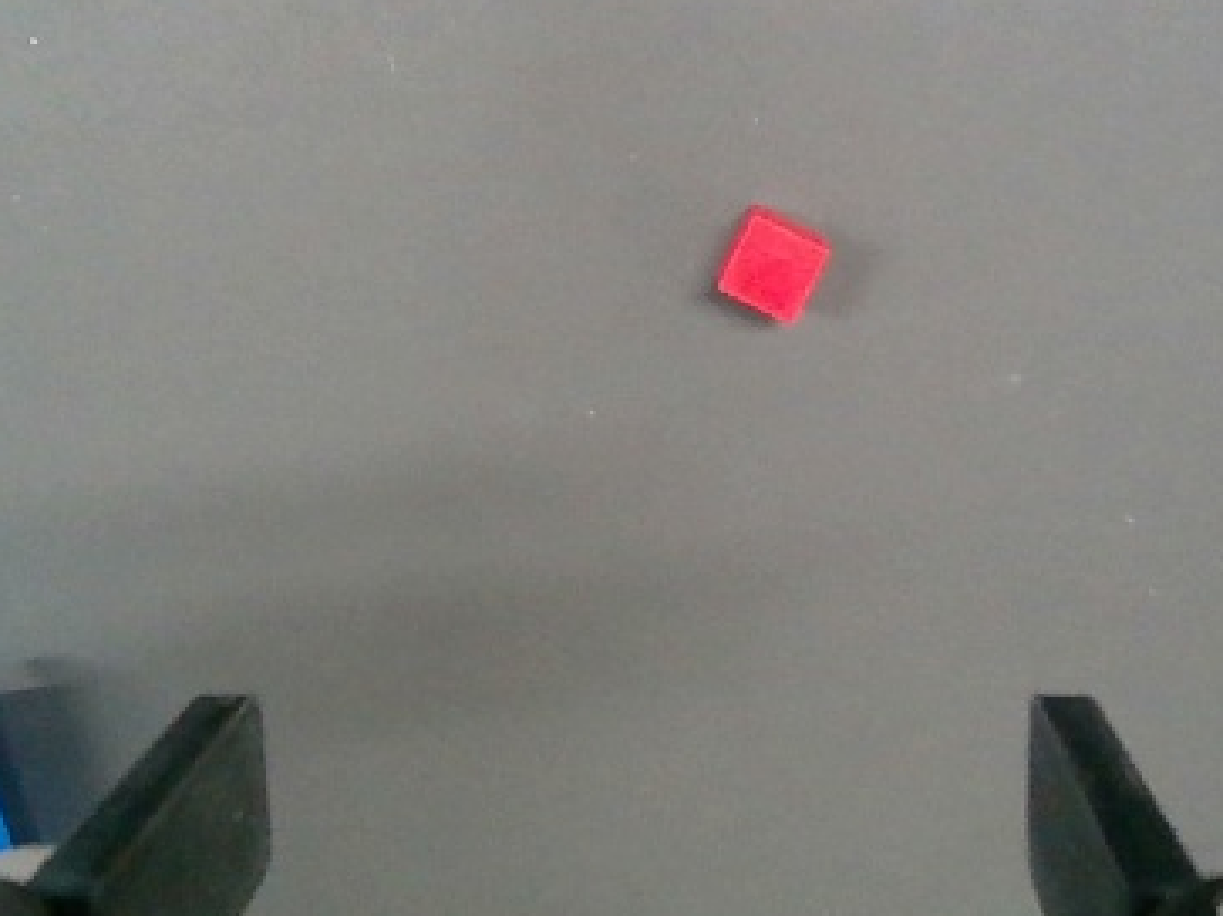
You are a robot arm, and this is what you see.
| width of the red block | 0.039 m |
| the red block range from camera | 0.561 m |
